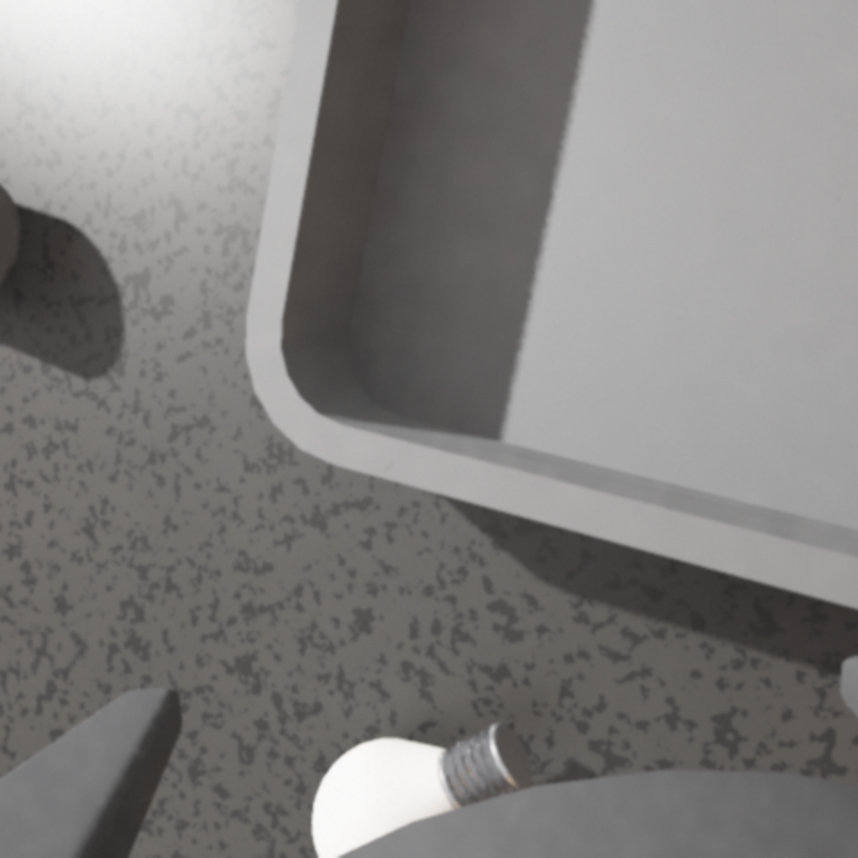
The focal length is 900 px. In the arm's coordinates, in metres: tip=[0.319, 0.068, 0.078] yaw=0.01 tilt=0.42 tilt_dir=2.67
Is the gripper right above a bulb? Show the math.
Bulb: pixel (413, 785)
Going straight down, the gripper lands at: (621, 555)
Error right in the picture ≈ -0.038 m
Error up in the picture ≈ -0.042 m
Picture right, in the arm's axes = (cos(yaw), sin(yaw)) = (cos(0.01), sin(0.01)) = (1.000, 0.010)
Picture up, in the arm's axes = (-sin(yaw), cos(yaw)) = (-0.010, 1.000)
Move = error right × picture right + error up × picture up = -0.038 × (1.000, 0.010) + (-0.042) × (-0.010, 1.000) = (-0.038, -0.042) m
New position = tip + move = (0.319, 0.068) + (-0.038, -0.042) = (0.281, 0.026) m
Distance to move = √((-0.038)² + (-0.042)²) = 0.057 m
Lined up (within 0.02 m)? 0.057 ≥ 0.02, so no
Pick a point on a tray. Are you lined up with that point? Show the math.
Tray: pixel (656, 277)
Going straight down, the gripper lands at: (621, 555)
Error right in the picture ≈ 0.009 m
Error up in the picture ≈ 0.056 m
Picture right, in the arm's axes = (cos(yaw), sin(yaw)) = (cos(0.01), sin(0.01)) = (1.000, 0.010)
Picture up, in the arm's axes = (-sin(yaw), cos(yaw)) = (-0.010, 1.000)
Move = error right × picture right + error up × picture up = 0.009 × (1.000, 0.010) + 0.056 × (-0.010, 1.000) = (0.008, 0.056) m
New position = tip + move = (0.319, 0.068) + (0.008, 0.056) = (0.327, 0.124) m
Distance to move = √(0.008² + 0.056²) = 0.057 m
Lined up (within 0.02 m)? 0.057 ≥ 0.02, so no
